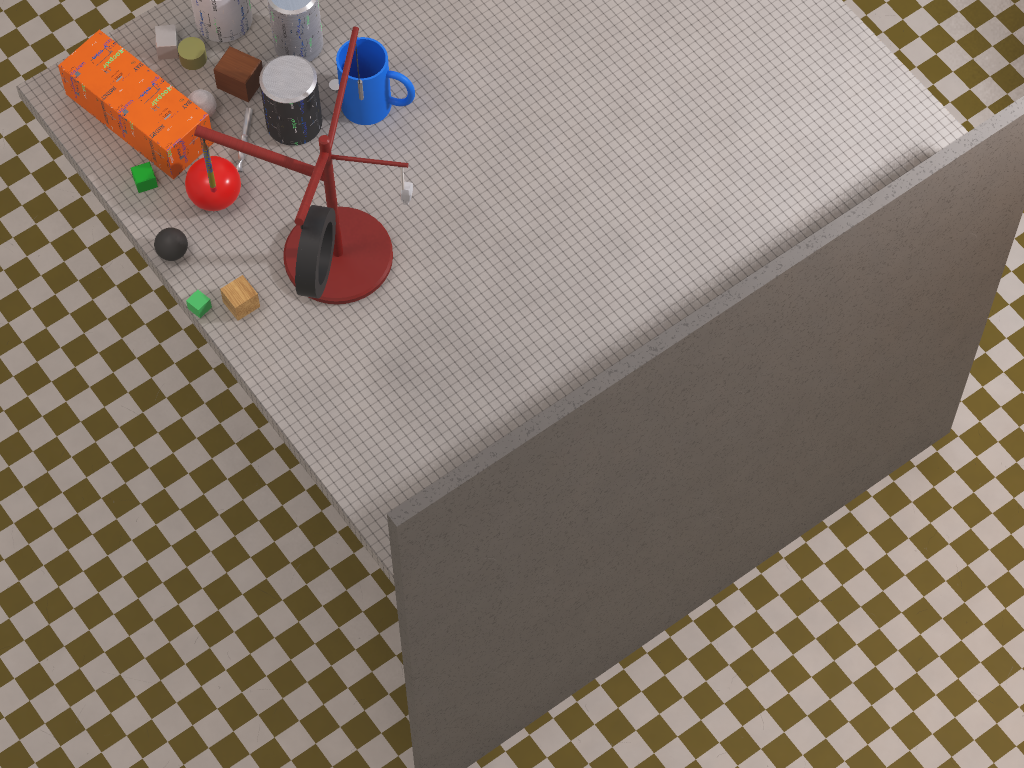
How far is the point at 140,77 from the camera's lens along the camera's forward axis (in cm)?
340.3

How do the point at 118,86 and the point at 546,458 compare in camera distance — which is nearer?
the point at 546,458

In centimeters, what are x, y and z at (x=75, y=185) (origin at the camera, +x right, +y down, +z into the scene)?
(-71.1, -32.3, 425.9)

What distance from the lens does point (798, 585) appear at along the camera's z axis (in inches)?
154.89

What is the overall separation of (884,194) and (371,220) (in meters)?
0.671

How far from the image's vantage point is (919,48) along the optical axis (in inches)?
172.32

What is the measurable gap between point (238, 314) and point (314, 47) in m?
0.404

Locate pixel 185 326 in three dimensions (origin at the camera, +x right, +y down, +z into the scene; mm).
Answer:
(-517, -91, 4139)

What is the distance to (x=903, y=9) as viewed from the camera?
441.3cm

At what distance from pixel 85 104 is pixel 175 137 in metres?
0.163

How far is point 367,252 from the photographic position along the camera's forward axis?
10.976 feet

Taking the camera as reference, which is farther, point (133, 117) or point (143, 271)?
point (143, 271)

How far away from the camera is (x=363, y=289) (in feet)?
10.895

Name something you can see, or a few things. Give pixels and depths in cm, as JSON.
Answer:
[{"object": "cube", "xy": [199, 303], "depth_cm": 330.3}]

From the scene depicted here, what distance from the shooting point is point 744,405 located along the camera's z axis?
3.354 m

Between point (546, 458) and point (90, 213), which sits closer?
point (546, 458)

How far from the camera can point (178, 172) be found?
11.189 ft

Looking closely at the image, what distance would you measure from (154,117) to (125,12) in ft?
3.591
